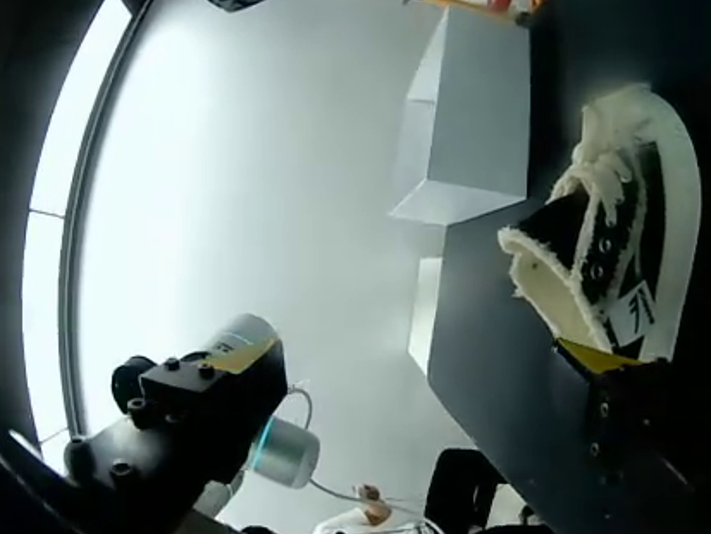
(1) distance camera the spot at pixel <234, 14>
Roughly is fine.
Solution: 5 ft
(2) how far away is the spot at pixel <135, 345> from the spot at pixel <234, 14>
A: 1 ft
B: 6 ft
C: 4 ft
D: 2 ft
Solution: B
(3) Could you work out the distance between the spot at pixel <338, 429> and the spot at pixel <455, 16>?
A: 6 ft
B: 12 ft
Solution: A
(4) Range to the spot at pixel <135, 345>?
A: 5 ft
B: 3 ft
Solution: A
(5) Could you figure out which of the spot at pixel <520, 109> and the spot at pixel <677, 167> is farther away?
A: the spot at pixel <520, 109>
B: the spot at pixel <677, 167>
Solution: A
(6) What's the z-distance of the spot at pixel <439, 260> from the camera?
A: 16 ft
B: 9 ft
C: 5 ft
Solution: C
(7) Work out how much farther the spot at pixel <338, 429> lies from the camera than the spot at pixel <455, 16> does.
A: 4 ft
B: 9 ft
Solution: A
